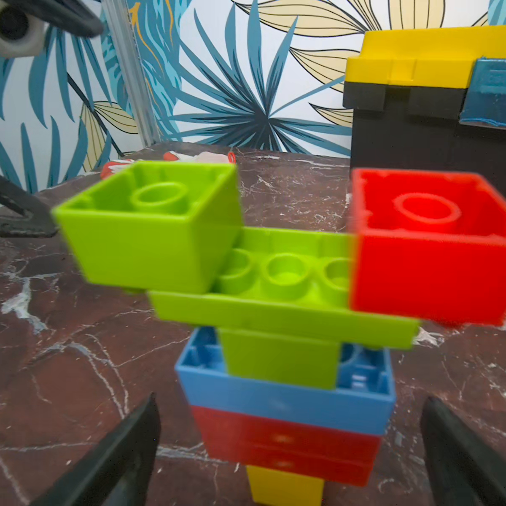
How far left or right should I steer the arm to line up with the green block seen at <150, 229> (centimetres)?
About 2.8 centimetres left.
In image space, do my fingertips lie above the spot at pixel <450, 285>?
No.
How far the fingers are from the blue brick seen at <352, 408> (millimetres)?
I'd put it at 26 millimetres.
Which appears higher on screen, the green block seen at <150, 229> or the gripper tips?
The green block seen at <150, 229> is higher in the picture.
